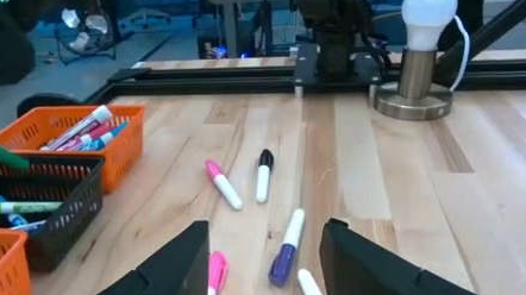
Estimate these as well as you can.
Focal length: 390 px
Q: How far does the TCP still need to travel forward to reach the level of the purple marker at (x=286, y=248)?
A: 16.3 cm
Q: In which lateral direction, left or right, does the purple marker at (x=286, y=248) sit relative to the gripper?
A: right
